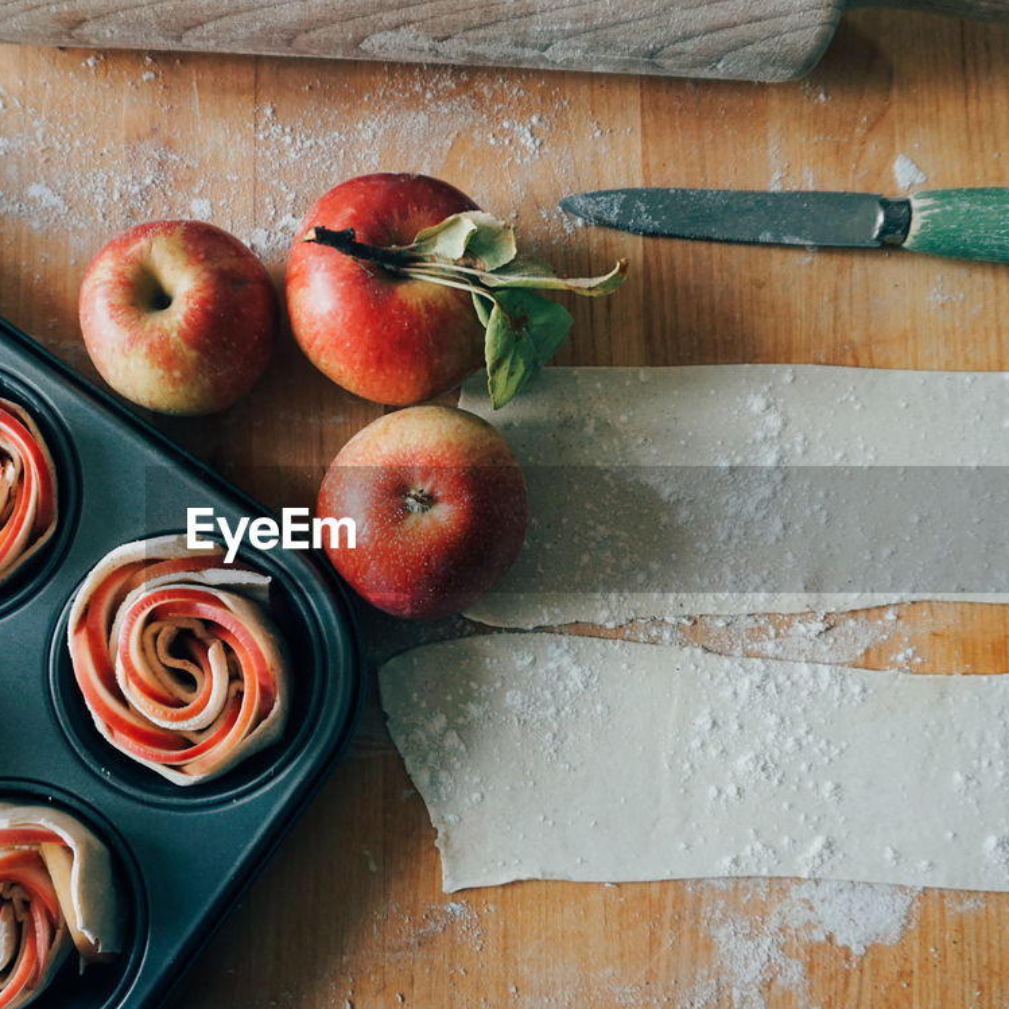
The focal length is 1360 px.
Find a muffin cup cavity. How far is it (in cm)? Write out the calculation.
Pixel: (152, 782)
Edge pixels: (66, 736), (311, 698)
Apparent span = √((311 − 66)² + (736 − 698)²) = 248 px
Physical span ≈ 6.7 cm
Depth = focal length × physical span ÷ apparent span = 1360 × 6.7 ÷ 248 = 36.7 cm
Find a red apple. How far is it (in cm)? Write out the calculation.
Pixel: (379, 302)
Edge pixels: (359, 179), (403, 403)
Apparent span = √((403 − 359)² + (403 − 179)²) = 228 px
Physical span ≈ 6.2 cm
Depth = focal length × physical span ÷ apparent span = 1360 × 6.2 ÷ 228 = 37.0 cm
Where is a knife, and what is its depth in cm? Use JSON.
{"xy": [916, 220], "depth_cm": 39.7}
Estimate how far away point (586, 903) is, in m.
0.393
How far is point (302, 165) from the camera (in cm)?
41.0
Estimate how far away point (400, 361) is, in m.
0.368
